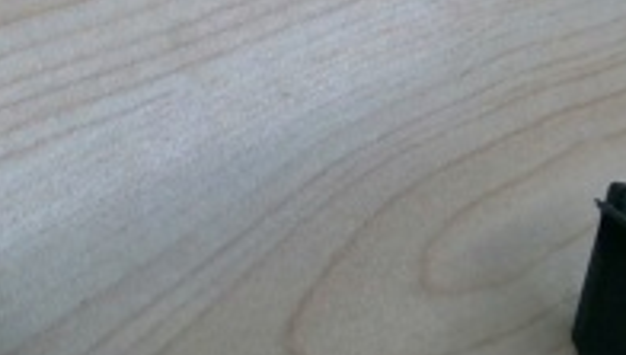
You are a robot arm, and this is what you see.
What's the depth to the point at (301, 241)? 10.6 centimetres
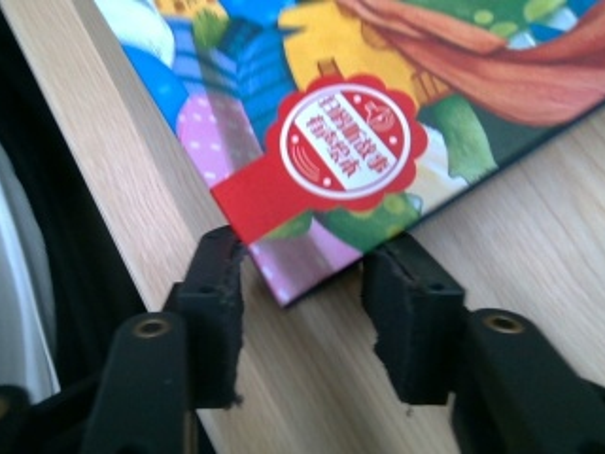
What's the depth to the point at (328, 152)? 8.4 centimetres
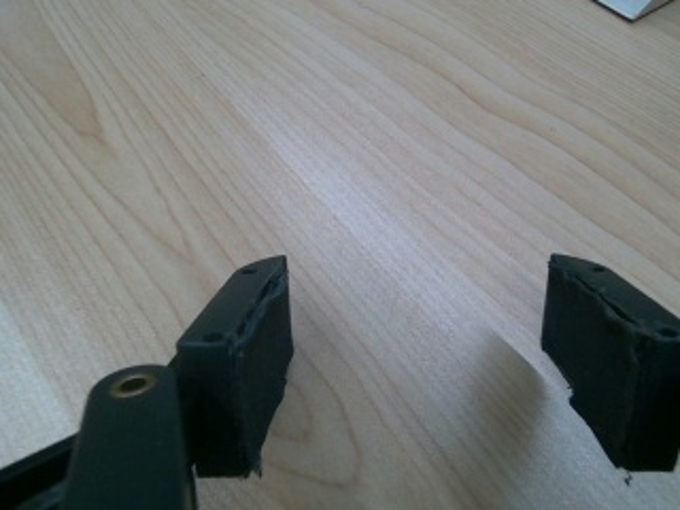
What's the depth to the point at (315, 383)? 10.5 centimetres
